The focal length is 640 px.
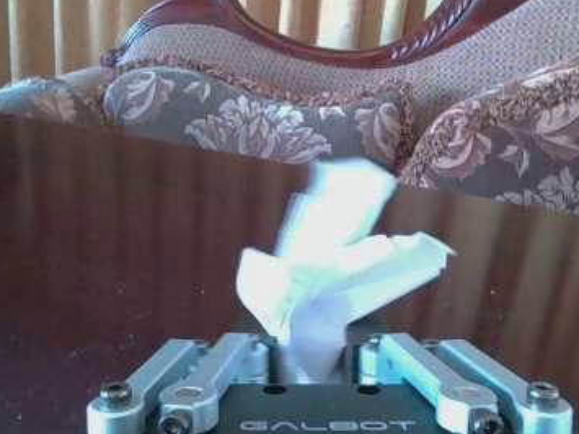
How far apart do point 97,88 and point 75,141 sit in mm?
1158

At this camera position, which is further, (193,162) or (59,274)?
(193,162)

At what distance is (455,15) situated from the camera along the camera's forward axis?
1466 mm

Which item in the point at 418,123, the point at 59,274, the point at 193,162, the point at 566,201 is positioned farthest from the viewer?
the point at 418,123

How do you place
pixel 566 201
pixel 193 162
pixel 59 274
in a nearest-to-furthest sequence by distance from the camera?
pixel 59 274, pixel 193 162, pixel 566 201

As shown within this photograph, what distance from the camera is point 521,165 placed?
1.214m

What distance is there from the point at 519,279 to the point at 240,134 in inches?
44.09

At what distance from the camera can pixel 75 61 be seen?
235.4 centimetres

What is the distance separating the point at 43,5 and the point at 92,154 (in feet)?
7.256

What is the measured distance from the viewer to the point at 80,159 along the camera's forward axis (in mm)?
390

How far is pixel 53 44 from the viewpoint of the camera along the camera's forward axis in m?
2.370

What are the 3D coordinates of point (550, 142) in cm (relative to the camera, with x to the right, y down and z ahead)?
(49.2, -14.1, 120.8)

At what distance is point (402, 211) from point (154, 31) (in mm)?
1404

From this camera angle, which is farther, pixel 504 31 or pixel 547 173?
pixel 504 31

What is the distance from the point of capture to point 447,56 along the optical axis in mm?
1470

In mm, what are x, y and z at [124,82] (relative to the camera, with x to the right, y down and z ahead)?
(-374, -306, 1426)

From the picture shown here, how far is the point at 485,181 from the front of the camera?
122.5 cm

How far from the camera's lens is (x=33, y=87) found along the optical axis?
141.1 cm

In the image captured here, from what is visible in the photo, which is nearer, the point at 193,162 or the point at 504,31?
the point at 193,162

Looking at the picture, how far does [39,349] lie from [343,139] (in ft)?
3.835

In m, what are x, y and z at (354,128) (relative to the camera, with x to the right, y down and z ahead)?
(0.137, -0.190, 1.351)

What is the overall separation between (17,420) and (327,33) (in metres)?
2.021

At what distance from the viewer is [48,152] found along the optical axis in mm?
398
